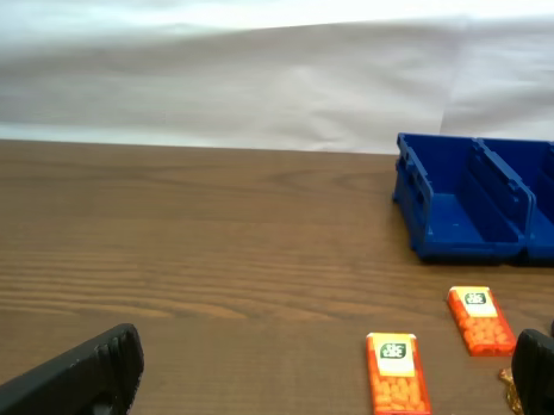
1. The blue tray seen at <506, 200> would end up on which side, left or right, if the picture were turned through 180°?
left
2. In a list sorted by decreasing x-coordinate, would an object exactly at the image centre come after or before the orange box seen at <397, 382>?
after
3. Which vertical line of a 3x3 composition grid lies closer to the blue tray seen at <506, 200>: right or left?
right
